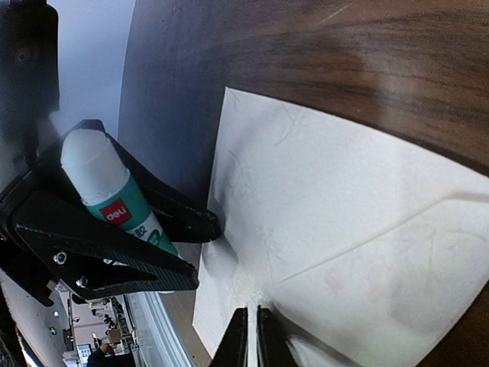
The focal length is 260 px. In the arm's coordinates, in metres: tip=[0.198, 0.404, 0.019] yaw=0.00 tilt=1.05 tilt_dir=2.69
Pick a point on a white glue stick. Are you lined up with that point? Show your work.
White glue stick: at (109, 191)
Where the gripper would land if it went straight down: (264, 316)
Offset right in the picture ≈ -0.021 m
Offset up in the picture ≈ 0.052 m
Picture right, in the arm's axes = (cos(yaw), sin(yaw)) = (cos(0.00), sin(0.00)) = (1.000, 0.000)
Picture up, in the arm's axes = (-sin(yaw), cos(yaw)) = (0.000, 1.000)
Move = offset right * picture right + offset up * picture up = -0.021 * (1.000, 0.000) + 0.052 * (0.000, 1.000) = (-0.021, 0.052) m
Goal = tip + move = (0.198, 0.404) + (-0.021, 0.052) = (0.177, 0.456) m
Length of the move = sqrt((-0.021)^2 + 0.052^2) = 0.056 m
Lined up (within 0.02 m)? 0.056 >= 0.02, so no
